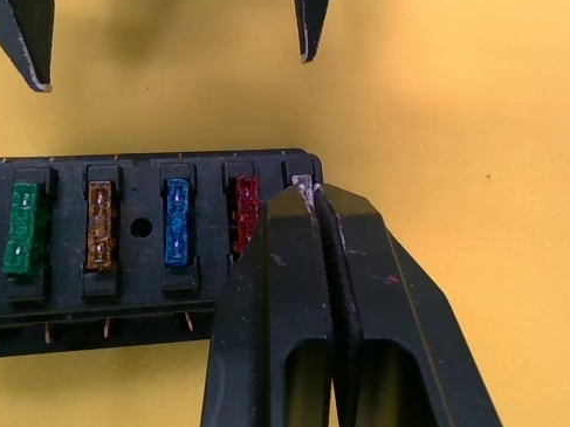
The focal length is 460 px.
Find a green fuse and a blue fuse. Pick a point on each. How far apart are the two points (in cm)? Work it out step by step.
Green fuse: pixel (25, 250), depth ≈ 9.5 cm
Blue fuse: pixel (178, 188), depth ≈ 10.3 cm
Gap across the image ≈ 3.3 cm
Depth gap = 10.3 - 9.5 = 0.8 cm
Total distance = sqrt(gap across the image^2 + depth gap^2) = sqrt(3.3^2 + 0.8^2) = 3.4 cm
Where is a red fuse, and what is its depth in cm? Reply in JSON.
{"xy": [248, 188], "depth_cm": 10.7}
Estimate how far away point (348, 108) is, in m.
0.14
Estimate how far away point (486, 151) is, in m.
0.13
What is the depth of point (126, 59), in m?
0.15
